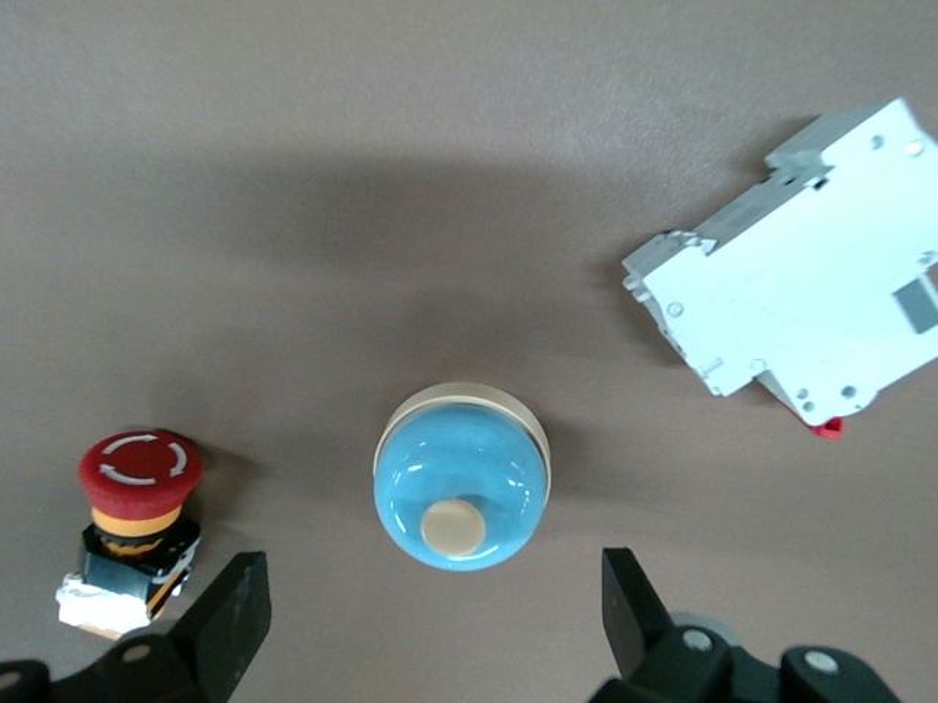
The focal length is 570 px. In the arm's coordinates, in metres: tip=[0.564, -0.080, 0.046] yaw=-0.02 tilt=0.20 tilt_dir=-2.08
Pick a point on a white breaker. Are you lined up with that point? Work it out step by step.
White breaker: pixel (798, 315)
Where the gripper would land: (440, 537)
Error right in the picture ≈ 0.098 m
Error up in the picture ≈ 0.070 m
Picture right, in the arm's axes = (cos(yaw), sin(yaw)) = (cos(-0.02), sin(-0.02)) = (1.000, -0.020)
Picture up, in the arm's axes = (-sin(yaw), cos(yaw)) = (0.020, 1.000)
Move = error right × picture right + error up × picture up = 0.098 × (1.000, -0.020) + 0.070 × (0.020, 1.000) = (0.099, 0.068) m
New position = tip + move = (0.564, -0.080) + (0.099, 0.068) = (0.663, -0.012) m
Distance to move = √(0.099² + 0.068²) = 0.120 m
Lined up (within 0.02 m)? 0.120 ≥ 0.02, so no
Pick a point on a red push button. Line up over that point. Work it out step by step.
Red push button: pixel (137, 506)
Where the gripper would land: (440, 537)
Error right in the picture ≈ -0.104 m
Error up in the picture ≈ 0.003 m
Picture right, in the arm's axes = (cos(yaw), sin(yaw)) = (cos(-0.02), sin(-0.02)) = (1.000, -0.020)
Picture up, in the arm's axes = (-sin(yaw), cos(yaw)) = (0.020, 1.000)
Move = error right × picture right + error up × picture up = -0.104 × (1.000, -0.020) + 0.003 × (0.020, 1.000) = (-0.104, 0.005) m
New position = tip + move = (0.564, -0.080) + (-0.104, 0.005) = (0.460, -0.075) m
Distance to move = √((-0.104)² + 0.005²) = 0.104 m
Lined up before the move (within 0.02 m)? 0.104 ≥ 0.02, so no
